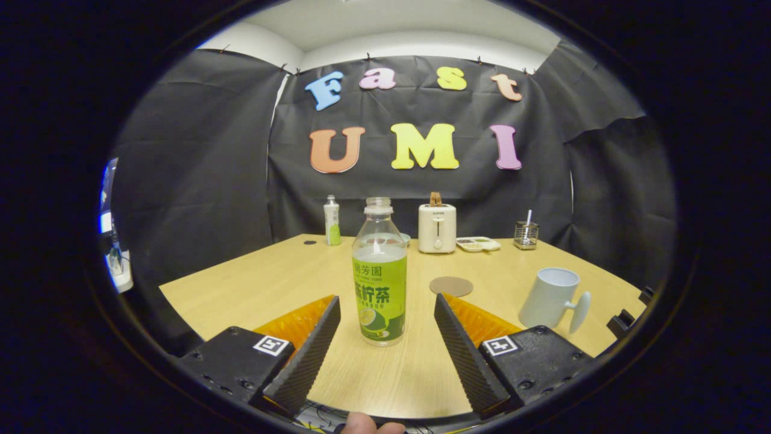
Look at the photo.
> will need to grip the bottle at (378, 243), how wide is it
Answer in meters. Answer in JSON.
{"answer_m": 0.051}
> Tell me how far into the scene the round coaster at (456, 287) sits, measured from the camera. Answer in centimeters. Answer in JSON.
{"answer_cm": 35.0}
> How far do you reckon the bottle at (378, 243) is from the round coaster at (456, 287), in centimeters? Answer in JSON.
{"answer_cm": 25.6}
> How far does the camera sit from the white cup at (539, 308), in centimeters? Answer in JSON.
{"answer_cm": 17.4}
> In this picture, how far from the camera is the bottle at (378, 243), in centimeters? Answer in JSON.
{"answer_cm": 17.9}
